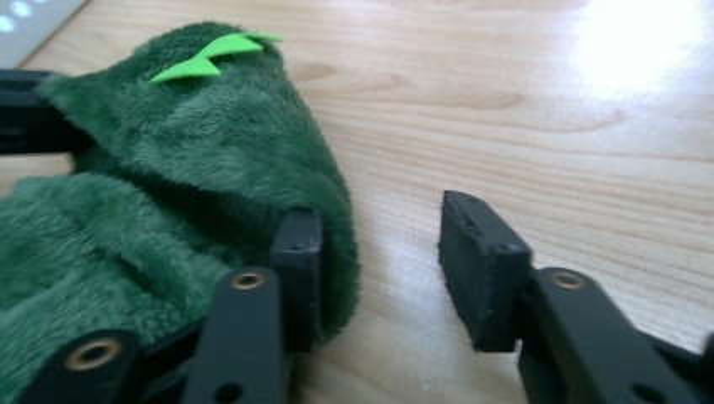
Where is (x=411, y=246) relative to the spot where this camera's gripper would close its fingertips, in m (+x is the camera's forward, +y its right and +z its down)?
(0.011, 0.010, 0.006)

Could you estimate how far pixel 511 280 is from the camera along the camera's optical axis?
0.237 feet

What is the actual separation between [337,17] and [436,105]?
0.09 metres

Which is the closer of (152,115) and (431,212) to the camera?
(152,115)

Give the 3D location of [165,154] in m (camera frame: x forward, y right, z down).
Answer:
(0.097, -0.050, -0.013)

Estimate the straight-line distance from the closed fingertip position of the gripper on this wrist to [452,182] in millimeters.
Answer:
35

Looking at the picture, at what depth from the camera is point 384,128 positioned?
0.493 ft

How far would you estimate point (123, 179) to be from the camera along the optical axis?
4.40 inches

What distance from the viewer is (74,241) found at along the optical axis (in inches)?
3.96

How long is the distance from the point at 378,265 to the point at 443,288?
23mm

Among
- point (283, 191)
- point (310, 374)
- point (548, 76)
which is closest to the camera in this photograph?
point (283, 191)

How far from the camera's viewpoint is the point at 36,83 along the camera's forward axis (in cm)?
13.1

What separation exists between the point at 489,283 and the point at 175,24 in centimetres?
25.1

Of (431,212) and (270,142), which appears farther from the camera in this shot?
(431,212)

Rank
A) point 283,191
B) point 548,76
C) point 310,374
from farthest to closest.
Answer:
point 548,76 > point 310,374 > point 283,191

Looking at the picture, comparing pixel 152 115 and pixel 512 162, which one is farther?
pixel 512 162

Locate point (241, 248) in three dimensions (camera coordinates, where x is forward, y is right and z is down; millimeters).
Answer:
(110, -34, 14)

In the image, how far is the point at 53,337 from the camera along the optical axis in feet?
0.29

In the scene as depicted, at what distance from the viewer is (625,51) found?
0.14 meters

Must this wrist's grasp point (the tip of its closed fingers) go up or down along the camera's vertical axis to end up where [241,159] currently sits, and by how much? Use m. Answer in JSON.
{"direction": "up", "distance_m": 0.019}

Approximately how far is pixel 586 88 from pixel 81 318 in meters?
0.18

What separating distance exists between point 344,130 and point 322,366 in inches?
3.62

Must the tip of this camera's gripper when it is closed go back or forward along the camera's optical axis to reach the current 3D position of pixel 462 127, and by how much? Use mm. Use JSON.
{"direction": "forward", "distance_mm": 29}

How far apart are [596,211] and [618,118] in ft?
0.12

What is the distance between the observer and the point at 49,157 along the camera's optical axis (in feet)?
0.66

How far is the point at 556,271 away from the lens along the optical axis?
0.240 ft

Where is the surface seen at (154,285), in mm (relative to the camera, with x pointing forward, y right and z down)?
(97, -54, 22)
